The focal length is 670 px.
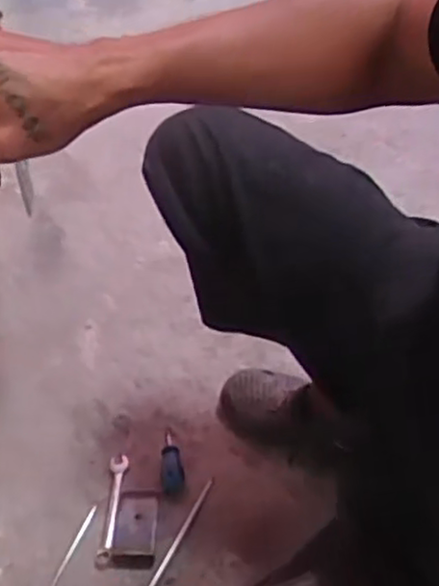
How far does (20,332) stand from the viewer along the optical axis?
1060 millimetres

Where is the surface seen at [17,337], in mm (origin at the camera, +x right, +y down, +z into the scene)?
(-311, 68, 1052)

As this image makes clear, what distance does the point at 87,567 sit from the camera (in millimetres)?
823

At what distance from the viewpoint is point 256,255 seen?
65.4cm

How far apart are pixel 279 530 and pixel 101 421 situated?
0.297 meters

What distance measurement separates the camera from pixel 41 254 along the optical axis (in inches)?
46.95

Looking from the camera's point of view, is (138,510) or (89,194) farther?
(89,194)

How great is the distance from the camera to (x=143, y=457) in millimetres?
917

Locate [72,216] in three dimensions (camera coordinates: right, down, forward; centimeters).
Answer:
(-26.8, -13.9, 123.6)

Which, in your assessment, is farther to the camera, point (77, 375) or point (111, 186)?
point (111, 186)

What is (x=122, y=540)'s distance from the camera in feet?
2.742

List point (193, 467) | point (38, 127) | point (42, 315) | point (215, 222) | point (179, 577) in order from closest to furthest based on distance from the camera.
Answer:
point (38, 127)
point (215, 222)
point (179, 577)
point (193, 467)
point (42, 315)

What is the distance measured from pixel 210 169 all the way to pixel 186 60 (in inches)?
8.23

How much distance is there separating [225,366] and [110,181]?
0.455m

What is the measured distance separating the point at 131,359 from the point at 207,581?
14.13 inches

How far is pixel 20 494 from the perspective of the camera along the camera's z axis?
87.7 cm

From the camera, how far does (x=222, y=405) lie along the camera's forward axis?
0.924 m

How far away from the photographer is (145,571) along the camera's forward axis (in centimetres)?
82.2

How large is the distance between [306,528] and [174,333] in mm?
369

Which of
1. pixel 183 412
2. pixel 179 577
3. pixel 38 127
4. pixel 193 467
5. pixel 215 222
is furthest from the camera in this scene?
pixel 183 412

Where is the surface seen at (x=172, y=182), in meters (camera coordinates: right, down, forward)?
(-0.045, -0.106, 0.644)

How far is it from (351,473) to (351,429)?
4.5 centimetres

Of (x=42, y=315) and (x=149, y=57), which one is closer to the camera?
(x=149, y=57)
